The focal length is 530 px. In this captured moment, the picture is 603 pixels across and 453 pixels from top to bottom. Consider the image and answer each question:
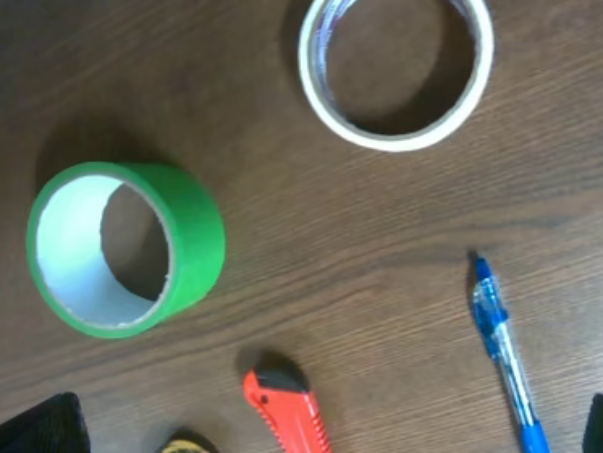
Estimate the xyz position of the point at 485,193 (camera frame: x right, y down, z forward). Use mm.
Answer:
(93, -17, 258)

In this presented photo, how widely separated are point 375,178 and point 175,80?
4.99 inches

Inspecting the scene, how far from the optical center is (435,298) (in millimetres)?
272

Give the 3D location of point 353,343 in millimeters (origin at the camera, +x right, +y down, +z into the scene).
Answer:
(29, 65, 288)

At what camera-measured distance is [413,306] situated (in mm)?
276

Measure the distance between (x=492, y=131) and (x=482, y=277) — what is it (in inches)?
2.87

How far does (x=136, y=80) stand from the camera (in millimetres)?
309

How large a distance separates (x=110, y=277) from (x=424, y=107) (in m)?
0.207

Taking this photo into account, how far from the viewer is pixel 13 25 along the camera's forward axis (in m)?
0.329

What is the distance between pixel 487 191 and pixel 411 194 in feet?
0.125

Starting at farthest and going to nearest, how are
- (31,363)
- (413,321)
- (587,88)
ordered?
(31,363) > (413,321) > (587,88)

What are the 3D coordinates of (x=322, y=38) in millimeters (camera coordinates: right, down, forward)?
(11, -94, 262)

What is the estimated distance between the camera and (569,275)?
0.251 m

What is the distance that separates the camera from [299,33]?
0.910 feet

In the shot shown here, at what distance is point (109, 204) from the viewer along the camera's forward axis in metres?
0.323

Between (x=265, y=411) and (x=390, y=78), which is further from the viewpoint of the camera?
(x=265, y=411)

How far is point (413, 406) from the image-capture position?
0.282m

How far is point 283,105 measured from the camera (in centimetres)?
28.4

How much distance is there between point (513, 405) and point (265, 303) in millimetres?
144

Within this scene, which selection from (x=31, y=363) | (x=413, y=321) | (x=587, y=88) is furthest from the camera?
(x=31, y=363)

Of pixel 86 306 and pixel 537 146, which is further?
pixel 86 306

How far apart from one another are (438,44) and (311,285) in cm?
14.2
